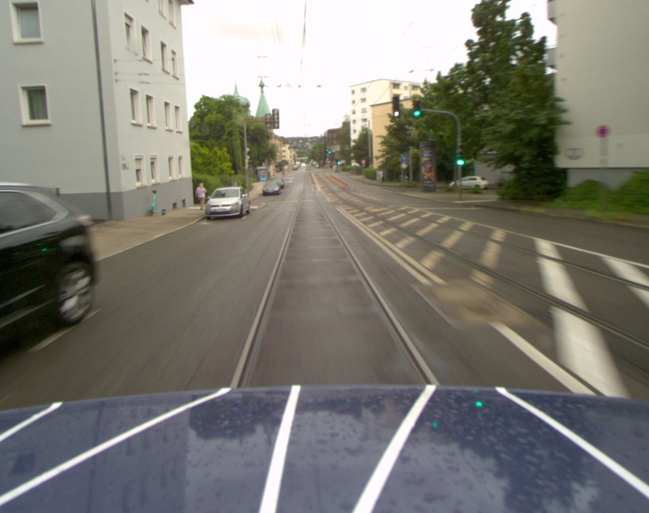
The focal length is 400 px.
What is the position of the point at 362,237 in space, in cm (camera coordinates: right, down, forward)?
(99, -57, 1109)

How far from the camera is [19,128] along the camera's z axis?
48.4 ft

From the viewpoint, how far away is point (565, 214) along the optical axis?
50.3 ft

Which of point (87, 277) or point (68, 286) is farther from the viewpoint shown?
point (87, 277)

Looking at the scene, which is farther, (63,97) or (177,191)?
(177,191)

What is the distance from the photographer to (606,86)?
1693cm

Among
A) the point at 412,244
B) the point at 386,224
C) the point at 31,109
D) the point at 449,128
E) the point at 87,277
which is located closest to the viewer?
the point at 87,277

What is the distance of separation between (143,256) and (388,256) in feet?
19.6

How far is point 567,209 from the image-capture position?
658 inches

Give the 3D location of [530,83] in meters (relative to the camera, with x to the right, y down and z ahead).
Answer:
(10.51, -8.94, 20.13)

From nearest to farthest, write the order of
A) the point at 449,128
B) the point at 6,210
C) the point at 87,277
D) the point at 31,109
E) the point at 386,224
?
the point at 6,210 → the point at 87,277 → the point at 386,224 → the point at 31,109 → the point at 449,128

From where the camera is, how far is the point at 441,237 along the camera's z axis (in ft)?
35.6

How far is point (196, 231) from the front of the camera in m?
14.5

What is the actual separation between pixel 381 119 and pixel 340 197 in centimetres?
3890

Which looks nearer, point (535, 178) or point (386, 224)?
point (386, 224)

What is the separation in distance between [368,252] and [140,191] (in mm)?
12954

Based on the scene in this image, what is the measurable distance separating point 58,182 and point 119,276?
1083 cm

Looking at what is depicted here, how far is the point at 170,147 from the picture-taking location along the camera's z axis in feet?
69.6

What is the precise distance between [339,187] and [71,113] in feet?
113

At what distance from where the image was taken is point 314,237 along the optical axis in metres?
11.3

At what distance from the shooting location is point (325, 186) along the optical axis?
49196mm

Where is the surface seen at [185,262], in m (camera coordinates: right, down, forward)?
(-3.09, 0.11, 8.73)

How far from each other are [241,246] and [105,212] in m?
8.93
